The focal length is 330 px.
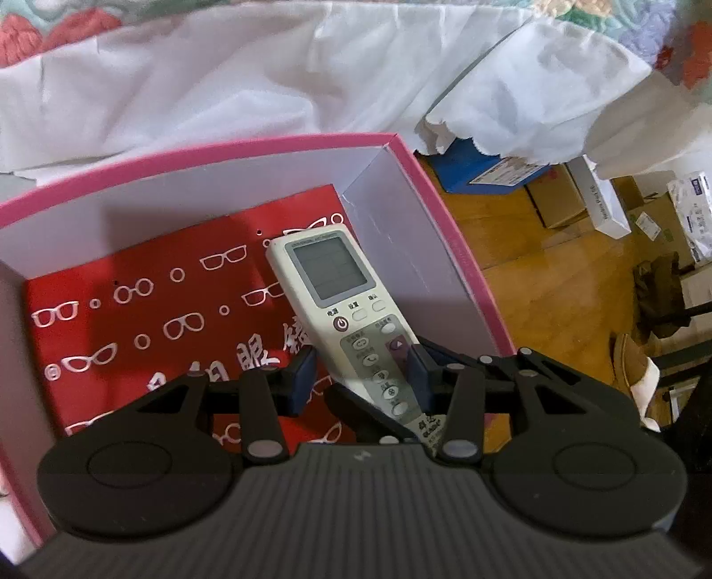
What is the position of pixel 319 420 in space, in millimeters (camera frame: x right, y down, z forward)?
(-26, 95, 203)

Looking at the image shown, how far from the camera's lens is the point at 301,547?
3.7 centimetres

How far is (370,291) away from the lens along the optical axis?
16.1 cm

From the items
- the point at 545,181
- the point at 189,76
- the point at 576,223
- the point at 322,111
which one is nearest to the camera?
the point at 189,76

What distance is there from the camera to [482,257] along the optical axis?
16.60 inches

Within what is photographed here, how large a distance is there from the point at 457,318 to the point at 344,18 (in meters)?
0.240

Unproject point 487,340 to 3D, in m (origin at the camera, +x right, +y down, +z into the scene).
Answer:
(0.093, 0.047, 0.227)

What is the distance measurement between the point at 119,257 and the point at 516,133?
1.247 feet

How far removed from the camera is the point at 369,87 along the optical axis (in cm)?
25.3

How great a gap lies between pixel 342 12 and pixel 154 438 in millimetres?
259

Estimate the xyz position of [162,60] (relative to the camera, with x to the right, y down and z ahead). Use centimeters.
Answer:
(-13.8, -15.0, 16.5)

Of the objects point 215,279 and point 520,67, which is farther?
point 520,67

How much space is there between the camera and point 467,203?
447 mm

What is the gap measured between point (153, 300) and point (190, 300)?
2.6cm

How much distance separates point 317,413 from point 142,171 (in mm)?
177

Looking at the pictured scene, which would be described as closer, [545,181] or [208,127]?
[208,127]

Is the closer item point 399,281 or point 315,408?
point 315,408

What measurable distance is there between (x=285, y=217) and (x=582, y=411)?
0.740 ft

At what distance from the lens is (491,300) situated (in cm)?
21.7

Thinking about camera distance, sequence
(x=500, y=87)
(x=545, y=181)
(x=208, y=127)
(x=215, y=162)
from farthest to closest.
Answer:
1. (x=545, y=181)
2. (x=500, y=87)
3. (x=208, y=127)
4. (x=215, y=162)

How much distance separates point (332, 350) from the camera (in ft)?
0.477

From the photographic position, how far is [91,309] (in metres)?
0.157

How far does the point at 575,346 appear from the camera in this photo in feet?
1.623
